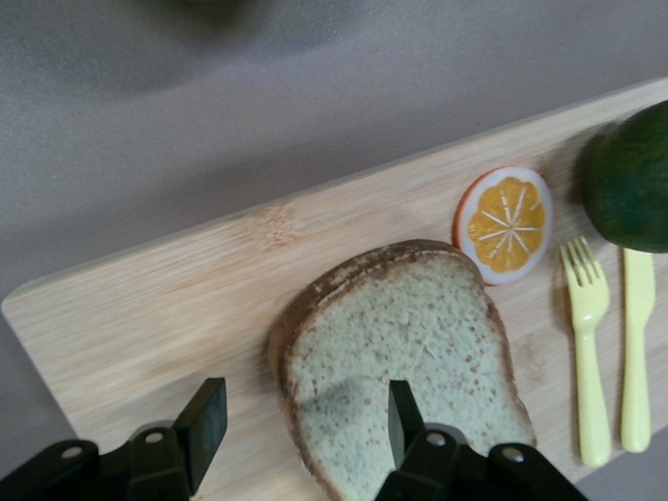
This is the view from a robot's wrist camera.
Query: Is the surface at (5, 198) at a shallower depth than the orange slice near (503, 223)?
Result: Yes
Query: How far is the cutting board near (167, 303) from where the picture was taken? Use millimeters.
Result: About 157 mm
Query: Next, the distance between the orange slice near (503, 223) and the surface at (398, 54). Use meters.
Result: About 0.093 m
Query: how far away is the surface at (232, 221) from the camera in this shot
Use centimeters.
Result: About 15.9 cm
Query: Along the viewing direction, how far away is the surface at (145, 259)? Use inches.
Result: About 6.0 in
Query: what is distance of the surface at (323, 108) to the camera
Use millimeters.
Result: About 171 mm
